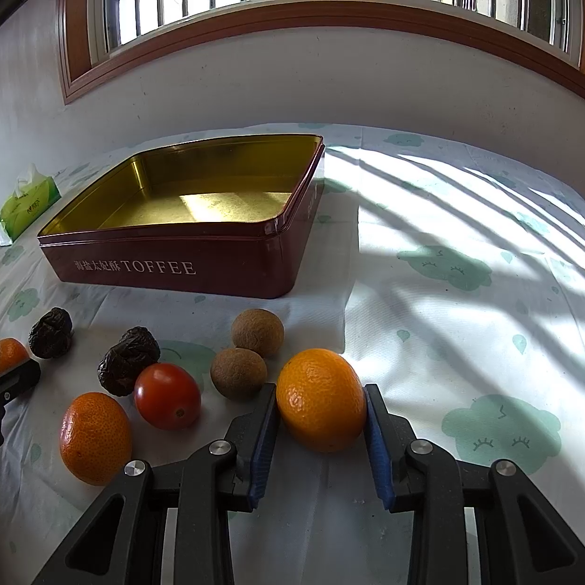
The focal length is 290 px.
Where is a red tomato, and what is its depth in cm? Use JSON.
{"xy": [168, 398], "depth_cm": 10.3}
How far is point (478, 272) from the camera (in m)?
0.19
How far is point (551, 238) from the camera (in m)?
0.23
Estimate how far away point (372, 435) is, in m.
0.09
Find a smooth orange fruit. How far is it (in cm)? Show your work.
Pixel: (320, 391)
Edges: (282, 418), (360, 382)
Size in the image = √((360 − 282)² + (418 − 382)²) = 86 px
True size ≈ 3.1 cm
Depth = focal length × true size ÷ size in the image = 290 × 3.1 ÷ 86 = 10.5 cm
